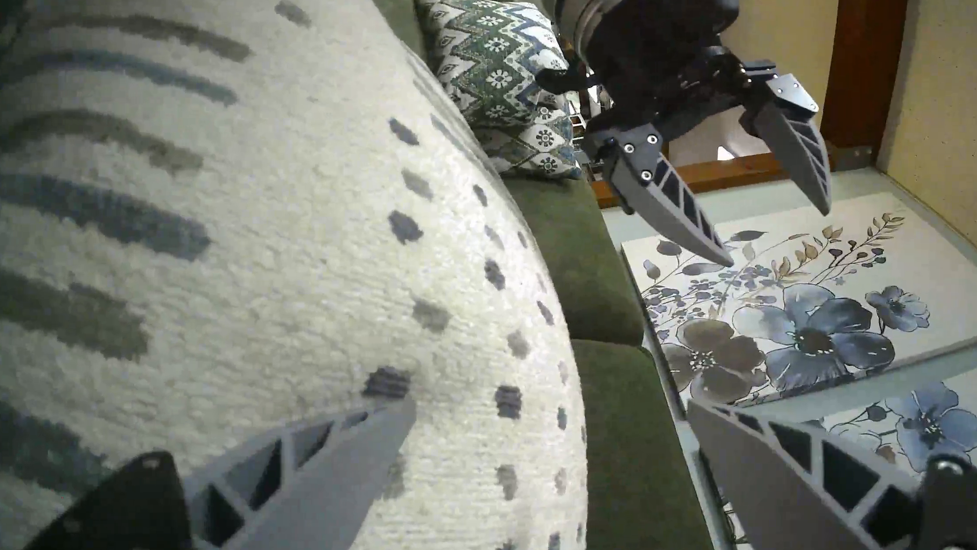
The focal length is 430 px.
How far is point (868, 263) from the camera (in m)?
1.394
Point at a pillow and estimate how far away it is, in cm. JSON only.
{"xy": [489, 46], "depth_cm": 97.4}
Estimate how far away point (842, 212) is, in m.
1.628
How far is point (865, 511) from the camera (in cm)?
6.0
